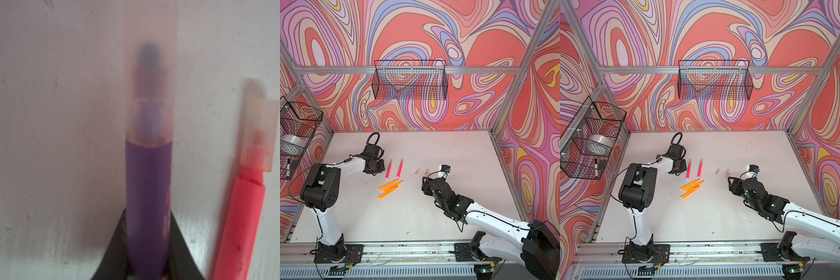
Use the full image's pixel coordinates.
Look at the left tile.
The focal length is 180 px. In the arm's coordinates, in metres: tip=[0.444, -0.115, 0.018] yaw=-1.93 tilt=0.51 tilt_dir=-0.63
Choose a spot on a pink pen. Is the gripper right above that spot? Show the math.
Pink pen: at (247, 209)
Spot straight below the gripper: (144, 220)
Offset right in the picture ≈ 0.054 m
Offset up in the picture ≈ 0.004 m
Picture right, in the arm's axes = (cos(yaw), sin(yaw)) = (cos(-1.93), sin(-1.93)) = (-0.352, -0.936)
Picture up, in the arm's axes = (-sin(yaw), cos(yaw)) = (0.936, -0.352)
Move = offset right × picture right + offset up × picture up = 0.054 × (-0.352, -0.936) + 0.004 × (0.936, -0.352) = (-0.015, -0.052) m
New position = tip + move = (0.444, -0.115) + (-0.015, -0.052) = (0.429, -0.167) m
Distance to move = √((-0.015)² + (-0.052)²) = 0.054 m
Lined up (within 0.02 m)? 0.054 ≥ 0.02, so no
